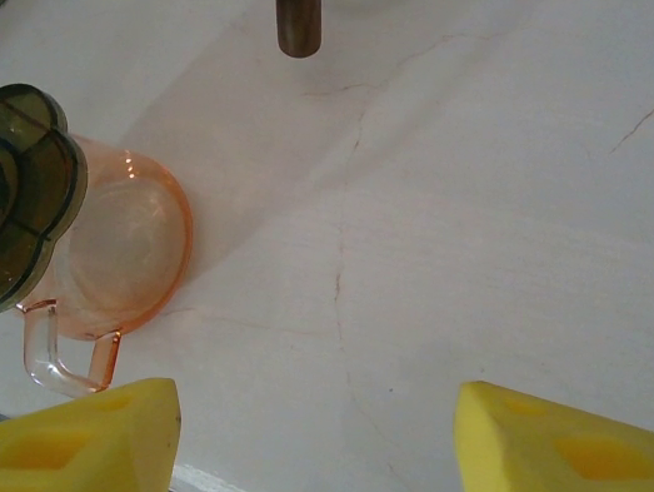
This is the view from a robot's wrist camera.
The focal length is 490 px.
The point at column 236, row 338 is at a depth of 24.9 cm.
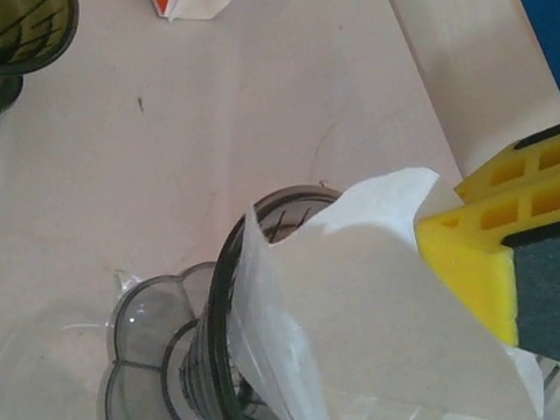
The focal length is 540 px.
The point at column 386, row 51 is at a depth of 67.4 cm.
